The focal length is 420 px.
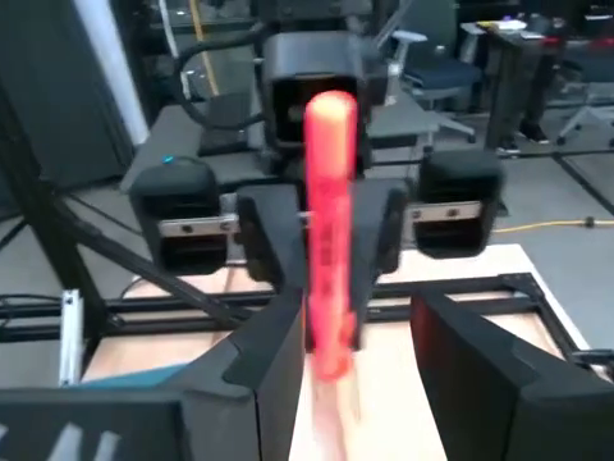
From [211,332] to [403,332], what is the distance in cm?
31.9

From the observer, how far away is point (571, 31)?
6.222 feet

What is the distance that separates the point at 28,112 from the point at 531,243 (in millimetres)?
3195

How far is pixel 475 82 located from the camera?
3.248 m

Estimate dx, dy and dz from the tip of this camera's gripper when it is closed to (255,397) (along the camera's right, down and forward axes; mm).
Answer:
(-22, 4, -51)

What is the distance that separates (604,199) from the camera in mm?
2532

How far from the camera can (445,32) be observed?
10.039ft

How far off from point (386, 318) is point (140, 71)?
11.587 feet

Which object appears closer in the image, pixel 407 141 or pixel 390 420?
pixel 390 420

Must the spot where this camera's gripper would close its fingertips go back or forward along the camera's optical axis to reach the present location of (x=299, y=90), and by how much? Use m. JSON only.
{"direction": "forward", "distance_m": 0.078}

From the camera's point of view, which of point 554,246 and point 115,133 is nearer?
point 554,246

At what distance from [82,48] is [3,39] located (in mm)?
434

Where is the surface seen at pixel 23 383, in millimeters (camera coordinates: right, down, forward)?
(-1152, 623, 1721)

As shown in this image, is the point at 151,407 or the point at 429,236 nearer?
the point at 151,407

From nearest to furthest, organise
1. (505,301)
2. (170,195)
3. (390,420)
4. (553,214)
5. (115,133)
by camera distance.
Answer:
(170,195) → (390,420) → (505,301) → (553,214) → (115,133)

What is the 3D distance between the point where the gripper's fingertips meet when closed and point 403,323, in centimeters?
61.5

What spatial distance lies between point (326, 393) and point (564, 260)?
79.45 inches

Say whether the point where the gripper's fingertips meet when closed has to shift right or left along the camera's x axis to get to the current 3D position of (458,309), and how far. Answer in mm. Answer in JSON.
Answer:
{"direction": "right", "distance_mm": 18}

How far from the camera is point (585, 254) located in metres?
2.142

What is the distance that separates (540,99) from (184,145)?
2966 mm

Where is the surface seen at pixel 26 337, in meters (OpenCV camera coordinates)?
(-0.479, 0.183, 0.722)

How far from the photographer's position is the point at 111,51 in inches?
124.80

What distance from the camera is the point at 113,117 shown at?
10.091ft

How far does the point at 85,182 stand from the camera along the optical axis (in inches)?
119.74

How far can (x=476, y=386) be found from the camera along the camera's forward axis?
0.227 ft

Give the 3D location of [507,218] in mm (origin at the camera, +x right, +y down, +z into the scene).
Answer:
(1210, -73, 2457)

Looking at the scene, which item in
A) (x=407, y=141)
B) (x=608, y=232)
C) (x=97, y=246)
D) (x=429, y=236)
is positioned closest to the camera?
(x=429, y=236)
